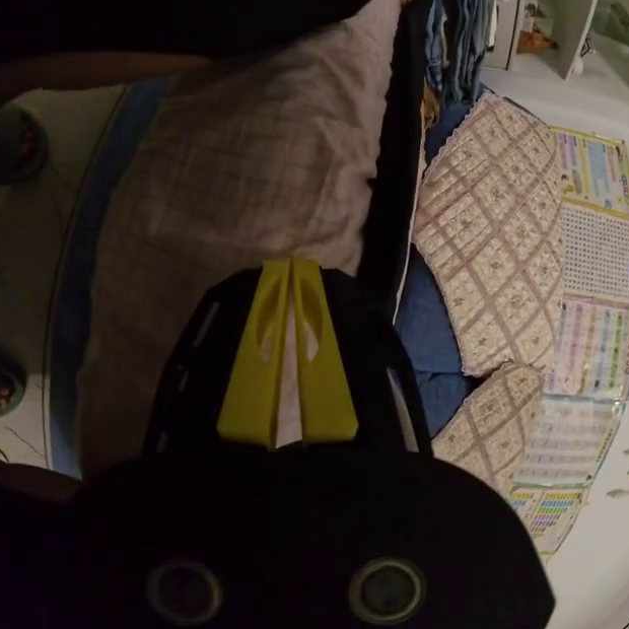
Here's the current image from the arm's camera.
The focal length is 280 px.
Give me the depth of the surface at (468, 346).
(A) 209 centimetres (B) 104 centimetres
(B)
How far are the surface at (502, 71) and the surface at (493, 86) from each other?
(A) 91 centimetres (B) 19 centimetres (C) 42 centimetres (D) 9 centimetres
(B)
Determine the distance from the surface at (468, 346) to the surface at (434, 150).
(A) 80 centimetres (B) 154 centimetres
(A)
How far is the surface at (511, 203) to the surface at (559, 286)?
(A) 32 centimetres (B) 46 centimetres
(B)
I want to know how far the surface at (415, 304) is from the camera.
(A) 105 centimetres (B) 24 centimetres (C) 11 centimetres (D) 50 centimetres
(A)
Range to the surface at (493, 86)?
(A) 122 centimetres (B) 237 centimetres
(A)
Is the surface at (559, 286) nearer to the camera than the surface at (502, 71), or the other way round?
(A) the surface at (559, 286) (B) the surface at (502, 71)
(A)
